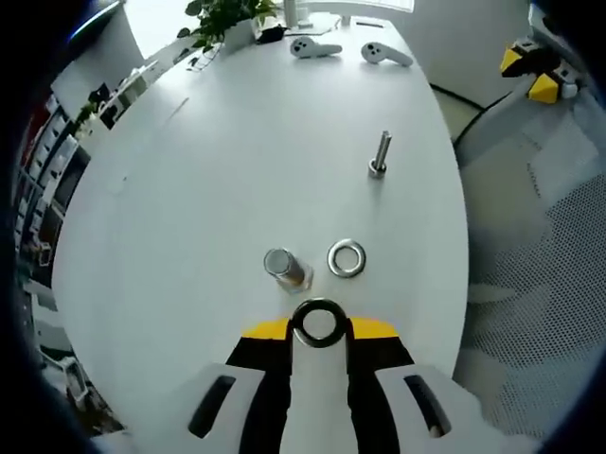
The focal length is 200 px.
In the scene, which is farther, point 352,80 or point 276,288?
point 352,80

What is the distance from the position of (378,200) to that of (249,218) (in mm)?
142

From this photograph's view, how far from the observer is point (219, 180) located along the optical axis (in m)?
0.236

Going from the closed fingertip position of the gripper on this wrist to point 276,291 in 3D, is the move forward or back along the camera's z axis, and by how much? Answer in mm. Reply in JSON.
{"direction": "forward", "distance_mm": 58}

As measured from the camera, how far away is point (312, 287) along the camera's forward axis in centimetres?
18.2

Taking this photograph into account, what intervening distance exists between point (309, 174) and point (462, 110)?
211.8cm

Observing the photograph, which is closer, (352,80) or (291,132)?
(291,132)

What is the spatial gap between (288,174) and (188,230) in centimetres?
14.2

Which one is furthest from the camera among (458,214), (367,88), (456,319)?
(367,88)

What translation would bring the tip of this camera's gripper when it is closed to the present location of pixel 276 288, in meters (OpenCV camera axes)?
(-0.034, 0.005, 0.059)

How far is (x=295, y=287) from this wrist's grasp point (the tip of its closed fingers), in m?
0.057

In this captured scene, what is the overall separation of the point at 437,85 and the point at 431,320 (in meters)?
2.257

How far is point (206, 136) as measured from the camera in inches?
10.87

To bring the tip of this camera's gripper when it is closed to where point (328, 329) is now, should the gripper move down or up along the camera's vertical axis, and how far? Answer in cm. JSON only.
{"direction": "down", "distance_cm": 4.1}

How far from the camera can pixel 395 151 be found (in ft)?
0.772

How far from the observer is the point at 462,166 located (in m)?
0.234

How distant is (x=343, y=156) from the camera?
0.235 meters

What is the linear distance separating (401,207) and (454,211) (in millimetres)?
76

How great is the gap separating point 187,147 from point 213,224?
0.180 metres

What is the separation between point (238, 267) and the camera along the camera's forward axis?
19.3cm

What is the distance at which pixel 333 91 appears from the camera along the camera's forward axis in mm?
298

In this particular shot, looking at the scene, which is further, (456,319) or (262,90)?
(262,90)

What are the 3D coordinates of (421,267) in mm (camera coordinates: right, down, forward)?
(108, 38, 181)

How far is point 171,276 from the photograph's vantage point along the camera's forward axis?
19.2 cm

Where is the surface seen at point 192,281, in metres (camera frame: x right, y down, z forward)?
(-0.137, 0.058, 0.189)

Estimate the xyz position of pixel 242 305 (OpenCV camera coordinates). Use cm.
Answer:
(-7.1, 7.5, 17.8)

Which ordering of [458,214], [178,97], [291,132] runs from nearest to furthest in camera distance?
[458,214]
[291,132]
[178,97]
